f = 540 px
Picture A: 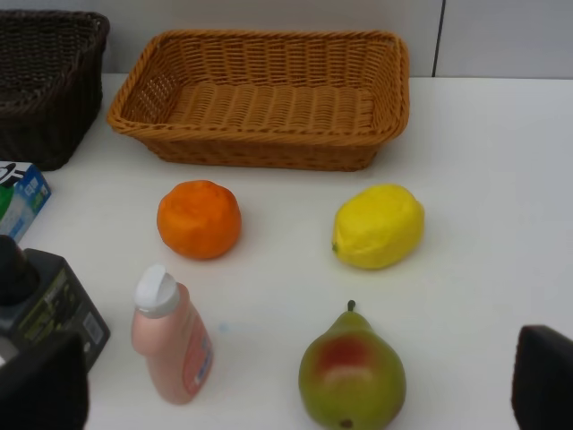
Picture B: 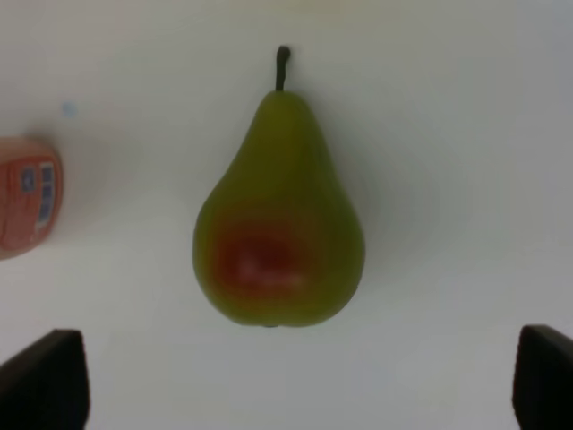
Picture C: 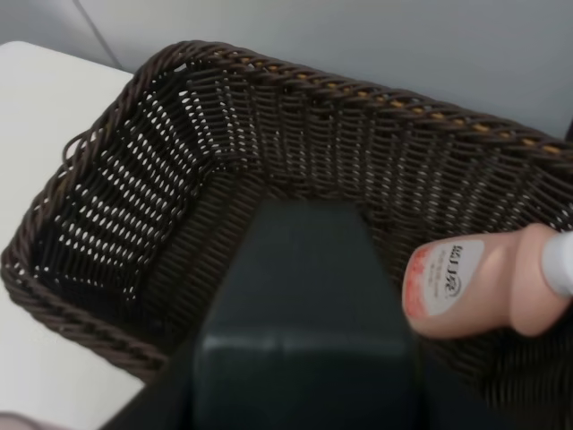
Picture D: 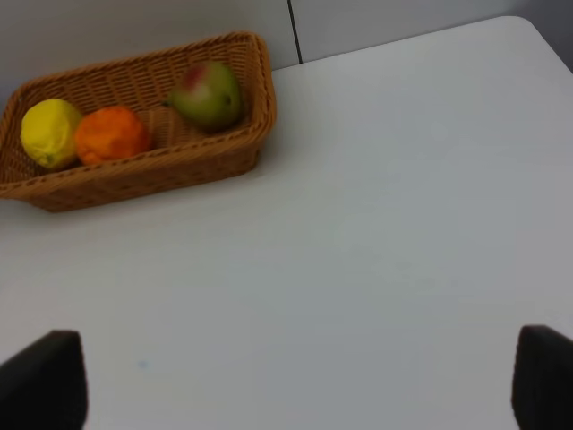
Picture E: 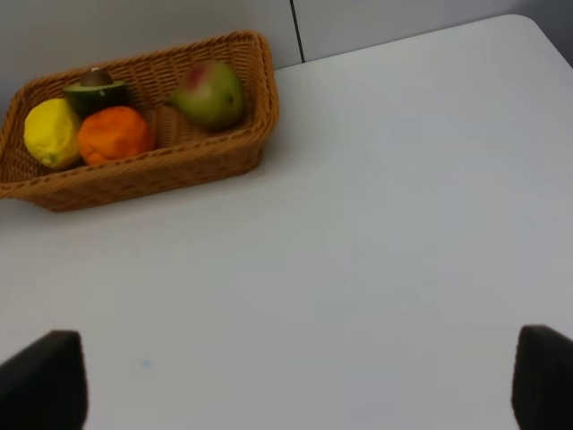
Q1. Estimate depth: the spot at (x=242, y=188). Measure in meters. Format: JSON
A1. {"result_m": 0.543}

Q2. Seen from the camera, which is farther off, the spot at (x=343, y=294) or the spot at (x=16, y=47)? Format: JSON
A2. {"result": "spot at (x=16, y=47)"}

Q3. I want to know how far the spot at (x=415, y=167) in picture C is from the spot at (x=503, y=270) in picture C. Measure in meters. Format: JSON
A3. {"result_m": 0.085}

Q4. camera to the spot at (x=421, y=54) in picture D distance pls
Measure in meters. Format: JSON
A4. {"result_m": 0.626}

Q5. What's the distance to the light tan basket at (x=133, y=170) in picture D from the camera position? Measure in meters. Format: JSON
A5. {"result_m": 0.499}

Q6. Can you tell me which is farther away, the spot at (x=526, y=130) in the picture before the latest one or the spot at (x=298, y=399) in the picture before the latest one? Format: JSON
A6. {"result": "spot at (x=526, y=130) in the picture before the latest one"}

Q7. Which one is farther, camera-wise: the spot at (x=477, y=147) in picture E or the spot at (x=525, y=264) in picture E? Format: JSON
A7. {"result": "spot at (x=477, y=147) in picture E"}

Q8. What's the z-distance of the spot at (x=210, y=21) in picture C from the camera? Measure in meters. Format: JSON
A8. {"result_m": 0.396}

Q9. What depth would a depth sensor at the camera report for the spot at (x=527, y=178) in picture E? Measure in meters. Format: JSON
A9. {"result_m": 0.475}

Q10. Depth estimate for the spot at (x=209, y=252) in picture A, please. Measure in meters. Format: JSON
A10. {"result_m": 0.473}

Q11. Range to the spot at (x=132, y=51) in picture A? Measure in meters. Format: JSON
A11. {"result_m": 0.684}

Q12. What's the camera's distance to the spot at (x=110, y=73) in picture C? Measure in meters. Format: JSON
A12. {"result_m": 0.473}

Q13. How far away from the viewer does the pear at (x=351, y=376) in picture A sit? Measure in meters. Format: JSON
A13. {"result_m": 0.338}

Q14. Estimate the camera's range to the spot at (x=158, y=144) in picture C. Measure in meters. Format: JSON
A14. {"result_m": 0.354}

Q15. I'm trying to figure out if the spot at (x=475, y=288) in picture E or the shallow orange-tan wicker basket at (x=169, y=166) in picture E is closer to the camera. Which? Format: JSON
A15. {"result": "spot at (x=475, y=288) in picture E"}

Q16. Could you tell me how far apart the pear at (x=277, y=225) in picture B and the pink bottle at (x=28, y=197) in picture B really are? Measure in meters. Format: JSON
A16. {"result_m": 0.118}

